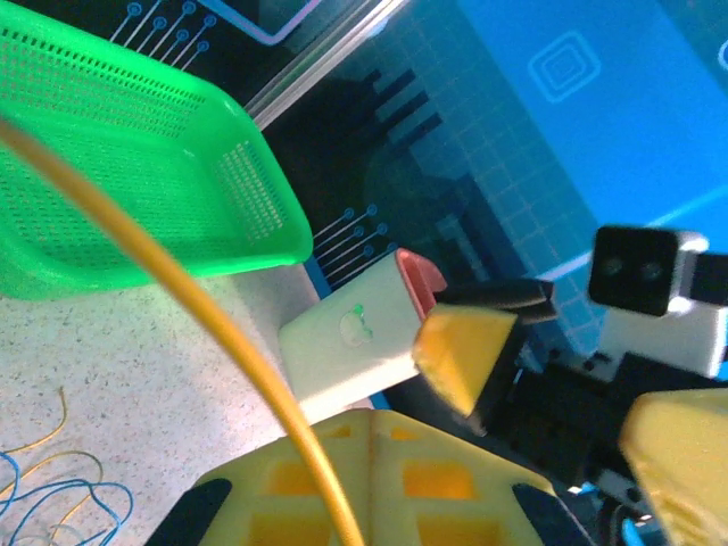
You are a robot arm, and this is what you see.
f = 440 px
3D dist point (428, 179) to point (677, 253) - 53 cm
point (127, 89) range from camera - 49 cm
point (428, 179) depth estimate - 70 cm
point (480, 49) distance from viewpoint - 65 cm
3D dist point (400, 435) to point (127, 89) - 54 cm
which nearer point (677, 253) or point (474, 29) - point (677, 253)
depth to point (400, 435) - 8 cm
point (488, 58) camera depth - 65 cm
